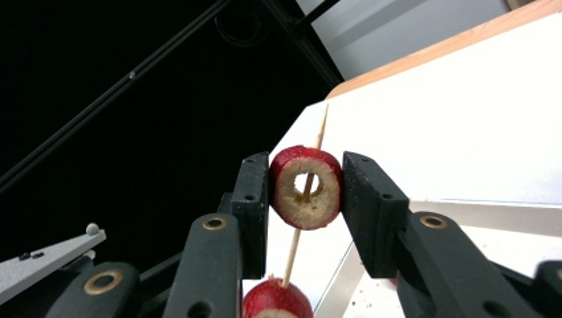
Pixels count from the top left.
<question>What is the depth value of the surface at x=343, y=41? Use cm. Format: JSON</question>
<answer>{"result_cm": 180.1}</answer>
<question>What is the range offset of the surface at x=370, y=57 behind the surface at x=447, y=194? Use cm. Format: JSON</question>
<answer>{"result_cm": 155.5}</answer>
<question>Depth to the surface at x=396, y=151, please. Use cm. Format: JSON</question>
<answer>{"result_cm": 29.3}</answer>
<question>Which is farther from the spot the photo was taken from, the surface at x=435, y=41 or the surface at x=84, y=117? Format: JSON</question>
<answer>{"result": "surface at x=435, y=41"}</answer>
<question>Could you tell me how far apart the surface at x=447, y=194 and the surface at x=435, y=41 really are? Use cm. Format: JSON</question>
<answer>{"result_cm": 157.6}</answer>
